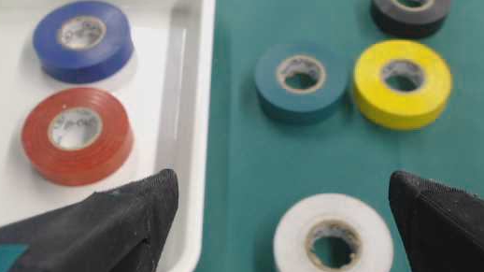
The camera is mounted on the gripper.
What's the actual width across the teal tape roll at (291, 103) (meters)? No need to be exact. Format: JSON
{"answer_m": 0.07}

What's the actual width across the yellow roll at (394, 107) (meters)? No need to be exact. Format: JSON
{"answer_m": 0.07}

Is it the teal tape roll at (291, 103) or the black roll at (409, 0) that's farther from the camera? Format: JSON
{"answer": "black roll"}

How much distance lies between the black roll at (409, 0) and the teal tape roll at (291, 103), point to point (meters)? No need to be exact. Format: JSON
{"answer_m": 0.16}

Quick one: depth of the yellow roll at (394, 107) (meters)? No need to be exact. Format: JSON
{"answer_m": 0.45}

